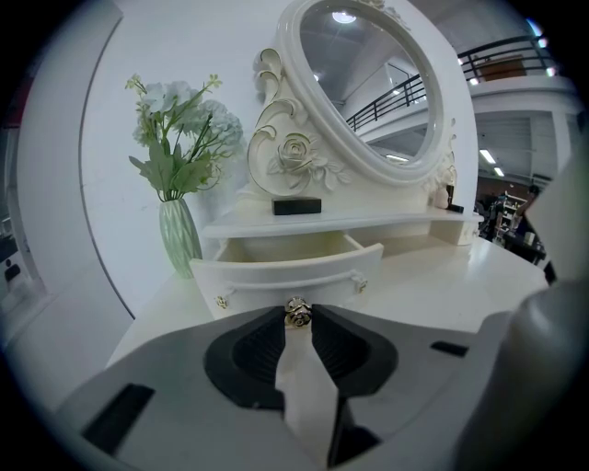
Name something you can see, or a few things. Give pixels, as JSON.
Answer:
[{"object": "oval mirror", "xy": [369, 83]}]

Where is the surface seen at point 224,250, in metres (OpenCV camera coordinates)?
(-0.082, 0.016, 0.146)

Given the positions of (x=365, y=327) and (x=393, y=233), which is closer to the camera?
(x=365, y=327)

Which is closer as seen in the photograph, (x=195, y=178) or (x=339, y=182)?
(x=195, y=178)

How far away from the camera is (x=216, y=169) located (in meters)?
0.181

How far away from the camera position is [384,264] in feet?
0.732

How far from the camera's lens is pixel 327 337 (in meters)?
0.080

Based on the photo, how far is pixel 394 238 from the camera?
31.6cm

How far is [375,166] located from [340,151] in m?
0.084

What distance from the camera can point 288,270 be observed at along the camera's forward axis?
10.2cm

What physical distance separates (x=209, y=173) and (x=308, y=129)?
19.0 cm

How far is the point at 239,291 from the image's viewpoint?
0.104 m

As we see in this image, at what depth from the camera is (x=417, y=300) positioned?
0.144m

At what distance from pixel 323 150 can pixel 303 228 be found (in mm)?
191

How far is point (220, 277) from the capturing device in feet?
0.334

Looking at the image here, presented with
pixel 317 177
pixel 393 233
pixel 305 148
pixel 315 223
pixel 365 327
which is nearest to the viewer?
pixel 365 327

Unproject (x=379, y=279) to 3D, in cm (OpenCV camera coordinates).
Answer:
(12.9, 6.7, 19.0)

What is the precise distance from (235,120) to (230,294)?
188 millimetres
